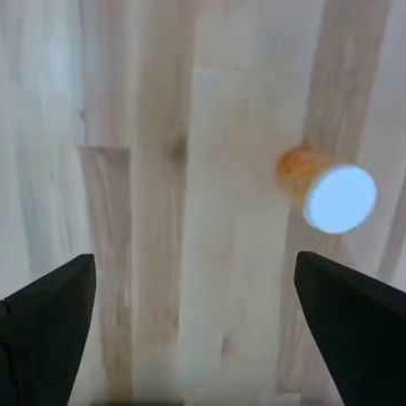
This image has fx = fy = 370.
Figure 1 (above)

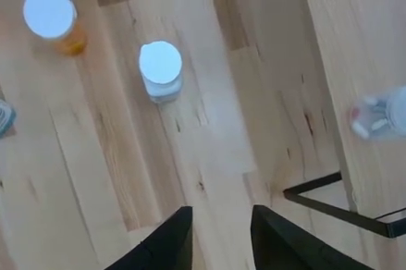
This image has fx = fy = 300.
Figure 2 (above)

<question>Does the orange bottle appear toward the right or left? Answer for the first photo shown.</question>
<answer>right</answer>
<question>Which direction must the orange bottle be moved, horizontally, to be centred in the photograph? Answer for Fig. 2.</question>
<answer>right</answer>
